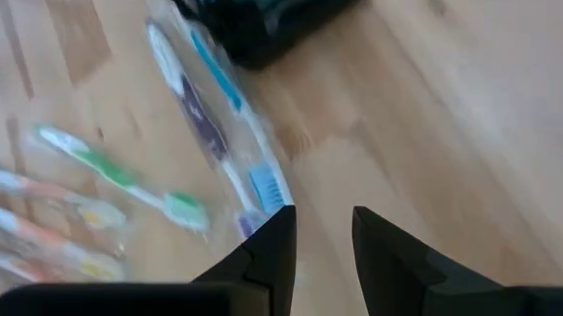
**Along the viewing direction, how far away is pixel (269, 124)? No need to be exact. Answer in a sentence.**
In this image, the depth of pixel (269, 124) is roughly 18cm.

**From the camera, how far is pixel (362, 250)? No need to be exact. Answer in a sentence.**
Pixel (362, 250) appears at a camera distance of 9cm.

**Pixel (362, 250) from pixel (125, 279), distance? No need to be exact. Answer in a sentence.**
The vector from pixel (362, 250) to pixel (125, 279) has a length of 18cm.

